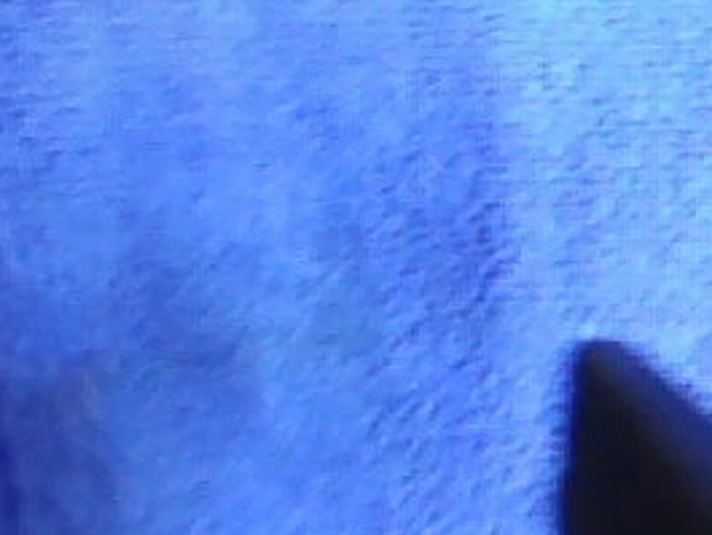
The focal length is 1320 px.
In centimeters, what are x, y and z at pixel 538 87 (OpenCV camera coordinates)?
(1.9, -1.9, 14.2)

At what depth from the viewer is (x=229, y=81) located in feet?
0.394

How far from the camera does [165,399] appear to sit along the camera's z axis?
0.115m

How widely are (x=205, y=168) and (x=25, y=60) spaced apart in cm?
1.9

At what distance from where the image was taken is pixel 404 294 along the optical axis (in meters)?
0.132

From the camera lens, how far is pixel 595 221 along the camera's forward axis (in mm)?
148

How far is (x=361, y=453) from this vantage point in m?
0.128

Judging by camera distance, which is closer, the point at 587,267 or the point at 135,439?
the point at 135,439

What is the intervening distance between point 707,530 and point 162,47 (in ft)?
0.198

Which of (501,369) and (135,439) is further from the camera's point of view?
(501,369)

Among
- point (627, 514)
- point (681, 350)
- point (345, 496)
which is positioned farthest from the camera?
point (681, 350)

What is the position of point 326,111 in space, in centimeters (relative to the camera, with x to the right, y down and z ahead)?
(-0.3, -1.5, 12.6)

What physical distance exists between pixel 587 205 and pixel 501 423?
25 mm

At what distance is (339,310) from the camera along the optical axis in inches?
4.97

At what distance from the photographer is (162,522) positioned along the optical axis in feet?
0.375

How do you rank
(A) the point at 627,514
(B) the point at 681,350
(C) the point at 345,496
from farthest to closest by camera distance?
(B) the point at 681,350
(C) the point at 345,496
(A) the point at 627,514

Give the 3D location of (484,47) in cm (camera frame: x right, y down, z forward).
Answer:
(1.3, -2.3, 13.8)

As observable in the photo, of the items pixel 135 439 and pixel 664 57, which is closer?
pixel 135 439

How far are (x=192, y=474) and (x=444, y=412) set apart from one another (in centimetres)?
3.0

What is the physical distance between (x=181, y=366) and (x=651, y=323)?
0.061 meters

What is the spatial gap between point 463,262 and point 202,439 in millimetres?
35

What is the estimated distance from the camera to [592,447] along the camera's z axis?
112 millimetres

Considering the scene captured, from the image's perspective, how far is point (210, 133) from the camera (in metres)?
0.118
